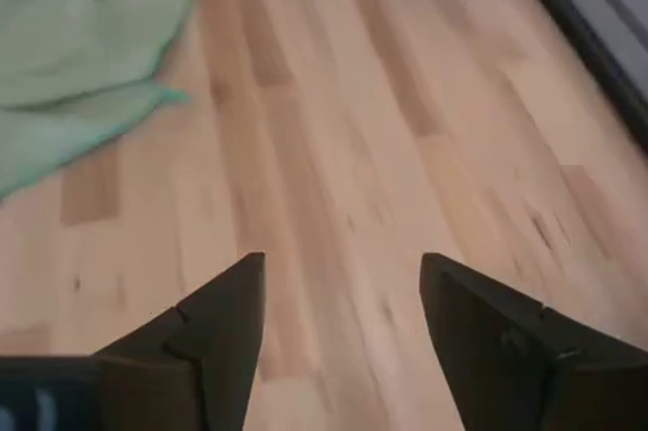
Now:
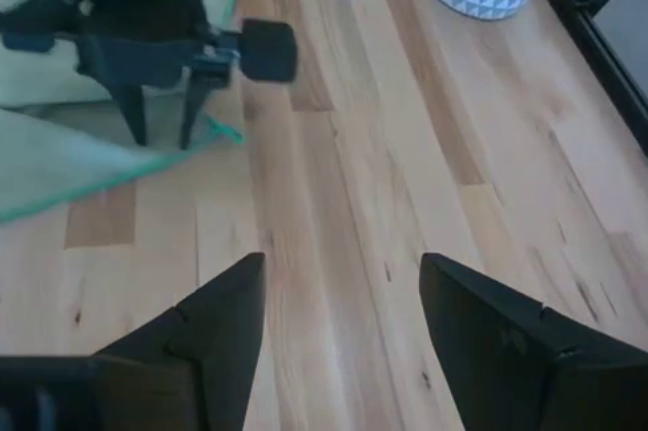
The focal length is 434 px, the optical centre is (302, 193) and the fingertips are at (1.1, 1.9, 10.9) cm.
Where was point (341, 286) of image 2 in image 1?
[309, 247]
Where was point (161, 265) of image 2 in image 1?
[146, 233]
